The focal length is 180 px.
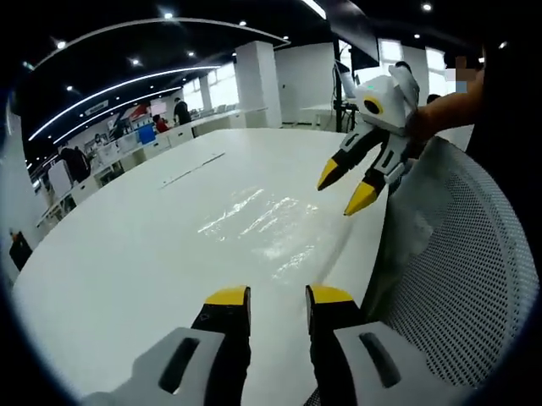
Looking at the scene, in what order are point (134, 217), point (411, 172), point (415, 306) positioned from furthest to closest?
point (134, 217)
point (411, 172)
point (415, 306)

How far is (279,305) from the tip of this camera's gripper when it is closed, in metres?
0.086

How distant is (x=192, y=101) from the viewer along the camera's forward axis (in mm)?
5182

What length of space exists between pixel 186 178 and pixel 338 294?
57.1 cm

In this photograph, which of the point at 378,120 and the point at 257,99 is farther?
the point at 257,99

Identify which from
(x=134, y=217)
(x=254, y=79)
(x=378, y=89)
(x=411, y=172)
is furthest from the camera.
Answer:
(x=254, y=79)

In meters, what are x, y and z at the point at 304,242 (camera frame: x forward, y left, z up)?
(0.260, -0.040, -0.056)

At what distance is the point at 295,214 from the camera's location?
12.56 inches

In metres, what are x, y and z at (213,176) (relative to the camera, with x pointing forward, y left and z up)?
(0.507, 0.189, 0.084)

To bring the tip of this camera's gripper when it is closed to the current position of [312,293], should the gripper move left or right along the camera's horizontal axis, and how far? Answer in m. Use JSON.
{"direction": "right", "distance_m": 0.024}

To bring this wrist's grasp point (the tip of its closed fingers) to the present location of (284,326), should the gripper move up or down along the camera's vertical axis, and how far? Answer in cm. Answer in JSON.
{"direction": "down", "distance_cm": 7.9}

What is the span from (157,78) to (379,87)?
671.6 cm

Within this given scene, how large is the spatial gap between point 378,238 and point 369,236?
16 mm

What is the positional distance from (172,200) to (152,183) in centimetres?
24.6

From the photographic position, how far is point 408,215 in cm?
23.6

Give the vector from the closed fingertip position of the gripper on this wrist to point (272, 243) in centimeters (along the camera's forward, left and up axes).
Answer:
(14.1, 0.5, -0.8)

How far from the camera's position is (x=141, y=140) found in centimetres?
186.0

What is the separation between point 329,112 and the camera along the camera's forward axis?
1924 millimetres

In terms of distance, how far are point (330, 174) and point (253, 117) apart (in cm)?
414.9

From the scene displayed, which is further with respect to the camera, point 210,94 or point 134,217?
point 210,94

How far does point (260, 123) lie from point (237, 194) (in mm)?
4058

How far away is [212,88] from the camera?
4745mm

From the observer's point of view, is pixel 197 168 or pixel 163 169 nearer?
pixel 197 168

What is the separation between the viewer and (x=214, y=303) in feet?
0.262

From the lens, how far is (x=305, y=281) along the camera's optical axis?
0.673ft

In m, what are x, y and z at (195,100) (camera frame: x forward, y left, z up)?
(5.147, 2.938, 3.733)

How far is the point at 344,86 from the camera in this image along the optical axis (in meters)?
0.777
